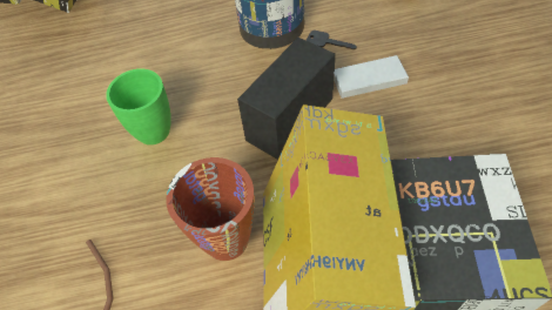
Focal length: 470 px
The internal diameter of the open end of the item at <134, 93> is 4.1 centimeters.
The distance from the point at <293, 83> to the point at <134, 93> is 13.9 centimeters.
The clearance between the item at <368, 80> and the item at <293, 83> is 0.8 centimeters.
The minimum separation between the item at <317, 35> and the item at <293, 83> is 4.9 centimeters.
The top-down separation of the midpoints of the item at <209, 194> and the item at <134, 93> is 12.9 centimeters.
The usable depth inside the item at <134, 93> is 5.0 centimeters.
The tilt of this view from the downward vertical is 35°.
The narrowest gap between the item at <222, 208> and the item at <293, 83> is 5.4 centimeters.
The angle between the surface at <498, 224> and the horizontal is 0°.
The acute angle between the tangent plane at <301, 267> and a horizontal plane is 73°.
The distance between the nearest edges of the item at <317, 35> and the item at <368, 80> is 2.6 centimeters.
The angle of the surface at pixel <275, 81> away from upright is 90°.
